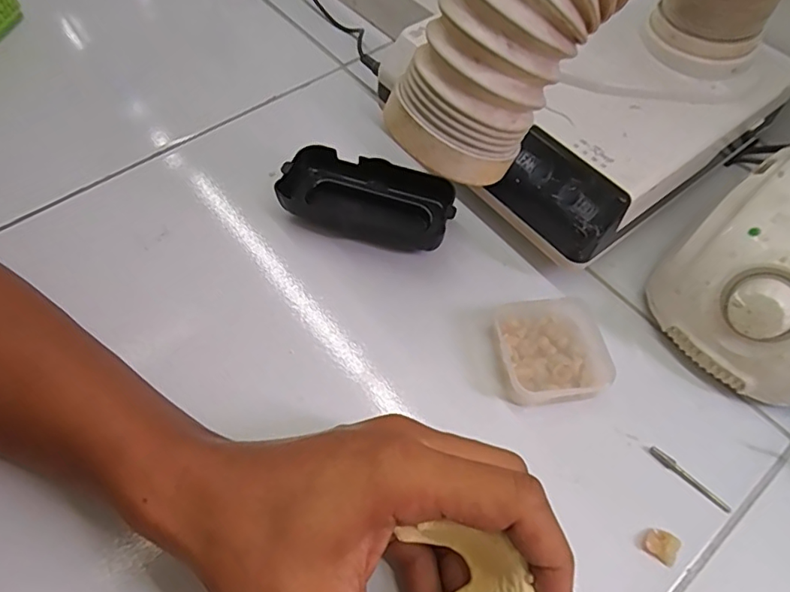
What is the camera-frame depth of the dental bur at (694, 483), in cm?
26.7
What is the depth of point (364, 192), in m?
0.33
